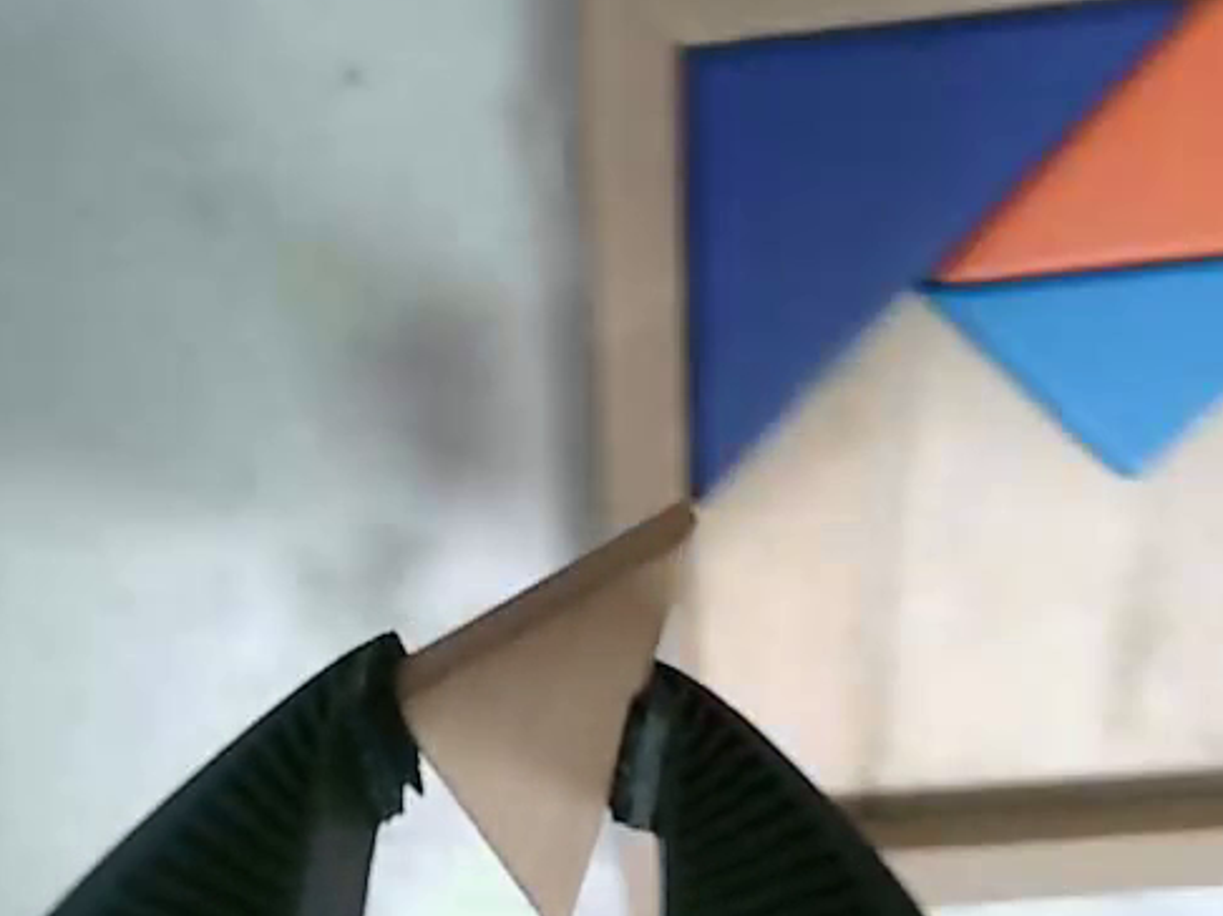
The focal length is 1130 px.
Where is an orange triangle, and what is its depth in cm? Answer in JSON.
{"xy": [1178, 147], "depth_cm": 11.8}
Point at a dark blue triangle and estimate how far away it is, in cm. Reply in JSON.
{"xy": [851, 197], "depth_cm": 12.0}
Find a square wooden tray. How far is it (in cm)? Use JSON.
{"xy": [625, 247], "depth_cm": 12.2}
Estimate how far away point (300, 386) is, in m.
0.131
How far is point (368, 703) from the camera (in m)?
0.112
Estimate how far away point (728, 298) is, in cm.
12.3
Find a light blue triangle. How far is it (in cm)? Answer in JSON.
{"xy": [1128, 348], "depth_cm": 12.6}
